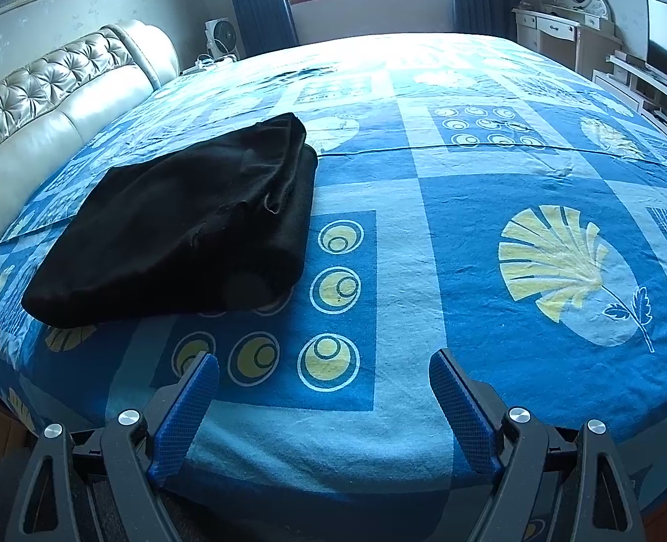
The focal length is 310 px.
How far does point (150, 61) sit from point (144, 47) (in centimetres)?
10.8

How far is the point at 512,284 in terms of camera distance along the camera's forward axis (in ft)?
0.56

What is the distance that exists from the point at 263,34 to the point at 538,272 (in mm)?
3099

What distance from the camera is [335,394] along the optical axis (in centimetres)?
14.8

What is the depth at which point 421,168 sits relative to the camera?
26.8cm

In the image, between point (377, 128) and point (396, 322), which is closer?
point (396, 322)

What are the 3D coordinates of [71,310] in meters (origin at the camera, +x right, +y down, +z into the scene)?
(-0.215, 0.032, 0.178)

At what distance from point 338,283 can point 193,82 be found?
1431mm

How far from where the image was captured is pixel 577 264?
0.544 ft

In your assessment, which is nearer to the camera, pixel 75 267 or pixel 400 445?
pixel 400 445

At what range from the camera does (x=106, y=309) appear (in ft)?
0.59

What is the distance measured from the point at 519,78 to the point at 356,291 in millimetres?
655

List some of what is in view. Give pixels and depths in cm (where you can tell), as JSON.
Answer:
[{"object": "bedspread", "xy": [445, 218], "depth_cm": 21.8}, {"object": "pants", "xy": [183, 229]}]

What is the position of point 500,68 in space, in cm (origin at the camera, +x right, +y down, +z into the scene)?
(41.5, -49.7, 53.7)

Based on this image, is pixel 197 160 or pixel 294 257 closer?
pixel 294 257

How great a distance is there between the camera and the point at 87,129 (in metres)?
0.84

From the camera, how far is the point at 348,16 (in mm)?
2094

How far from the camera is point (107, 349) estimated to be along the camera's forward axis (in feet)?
0.62
